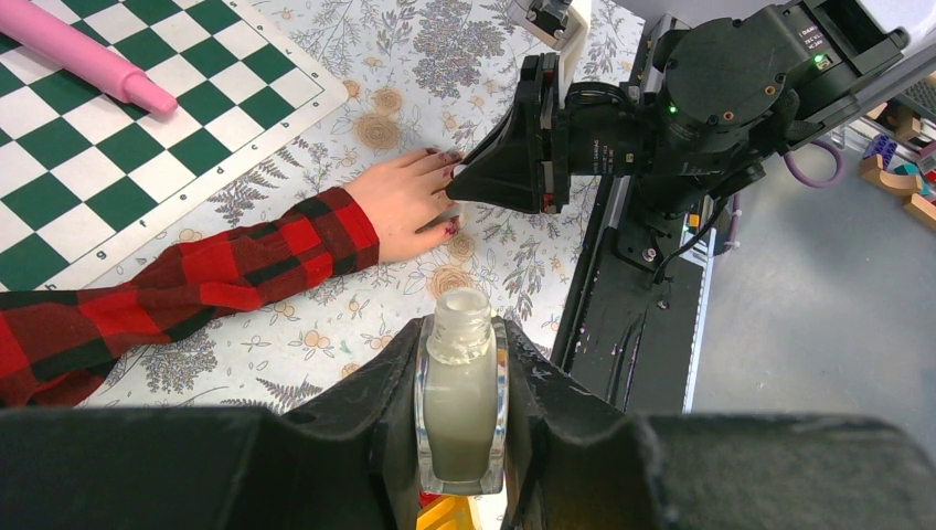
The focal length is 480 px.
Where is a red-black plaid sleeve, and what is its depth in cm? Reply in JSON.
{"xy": [215, 276], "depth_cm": 33.1}
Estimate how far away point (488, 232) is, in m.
0.47
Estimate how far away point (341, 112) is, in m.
0.47
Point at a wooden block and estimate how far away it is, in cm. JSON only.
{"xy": [902, 184], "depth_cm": 65.7}
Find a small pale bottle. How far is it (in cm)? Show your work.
Pixel: (463, 356)
Endpoints: (460, 288), (460, 494)
Size in the image = 494 − 288 = 206 px
Physical size ≈ 4.7 cm
Distance = focal length × physical size ÷ size in the image = 480 × 4.7 ÷ 206 = 11.0 cm
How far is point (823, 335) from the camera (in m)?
0.54
